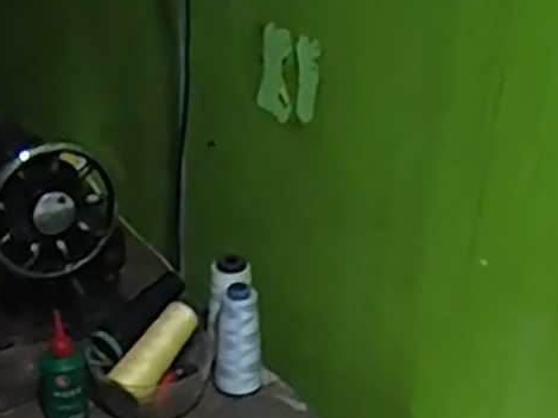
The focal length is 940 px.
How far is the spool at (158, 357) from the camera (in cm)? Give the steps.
Edges: (194, 311), (124, 390)
Actual span ≈ 10.3 cm
Span in pixels = √((194 − 124)² + (390 − 311)²) = 106 px
Distance from the camera = focal length × actual span ÷ span in pixels = 940 × 10.3 ÷ 106 = 91.3 cm
